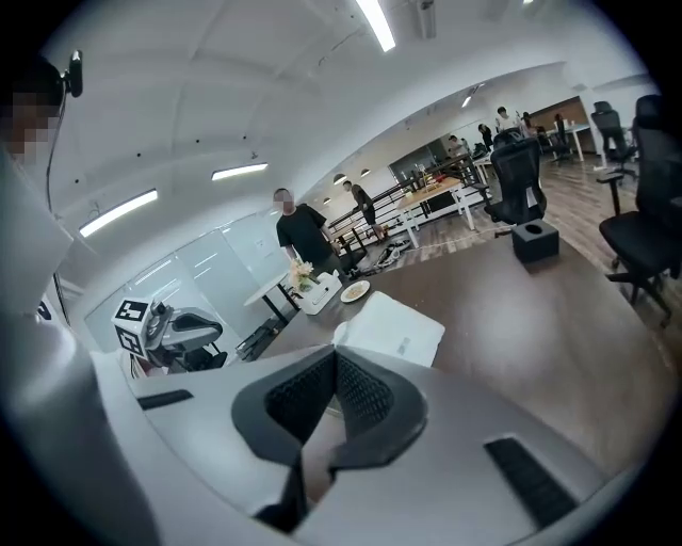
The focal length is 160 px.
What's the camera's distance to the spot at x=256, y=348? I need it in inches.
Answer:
91.6in.
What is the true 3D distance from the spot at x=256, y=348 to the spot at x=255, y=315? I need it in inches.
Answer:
38.6in.
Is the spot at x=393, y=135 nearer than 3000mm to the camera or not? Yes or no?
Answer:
No.
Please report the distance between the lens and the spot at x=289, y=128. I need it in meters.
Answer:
3.043m.
